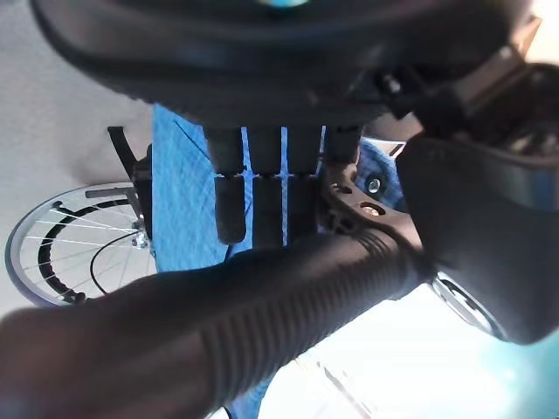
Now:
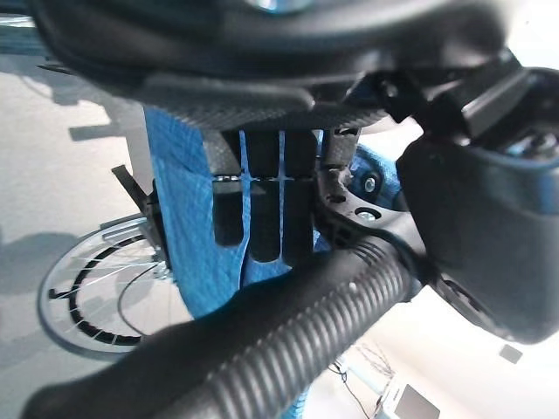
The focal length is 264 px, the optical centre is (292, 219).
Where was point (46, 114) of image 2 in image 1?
hidden
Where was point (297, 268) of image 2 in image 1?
on the gripper
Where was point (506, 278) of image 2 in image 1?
on the gripper
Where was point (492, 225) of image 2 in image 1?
on the gripper
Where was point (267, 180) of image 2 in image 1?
moved
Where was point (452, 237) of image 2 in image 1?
on the gripper
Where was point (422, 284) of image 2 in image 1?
on the gripper
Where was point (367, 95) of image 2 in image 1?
on the gripper
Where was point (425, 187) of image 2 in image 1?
on the gripper
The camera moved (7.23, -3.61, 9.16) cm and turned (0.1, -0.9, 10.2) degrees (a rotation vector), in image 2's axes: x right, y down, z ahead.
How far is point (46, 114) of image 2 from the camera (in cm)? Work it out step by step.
In image 1: hidden, so can't triangulate
Estimated depth ≈ 59.2 cm
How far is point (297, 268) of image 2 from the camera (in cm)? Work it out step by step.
In image 1: it moves with the camera, so can't triangulate
Estimated depth ≈ 6.9 cm
